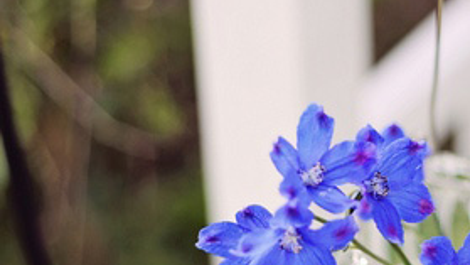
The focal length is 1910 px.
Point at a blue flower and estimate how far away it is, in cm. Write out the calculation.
Pixel: (277, 252)
Endpoints: (202, 250), (351, 240)
Size in the image = √((351 - 202)² + (250 - 240)²) = 149 px
True size ≈ 4.0 cm
Depth = focal length · true size / size in the image = 1910 · 4.0 / 149 = 51.3 cm
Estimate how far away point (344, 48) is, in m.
0.752
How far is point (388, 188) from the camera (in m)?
0.527
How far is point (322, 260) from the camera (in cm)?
51.1
